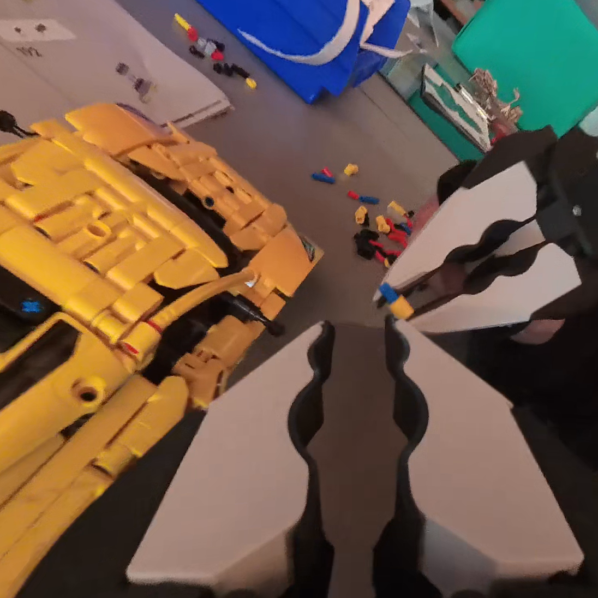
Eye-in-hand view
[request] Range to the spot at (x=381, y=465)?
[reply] 9.3 in.
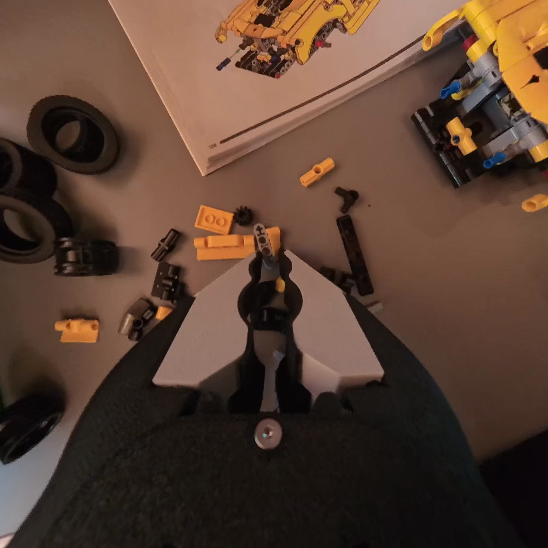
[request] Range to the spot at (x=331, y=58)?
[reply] 6.3 in.
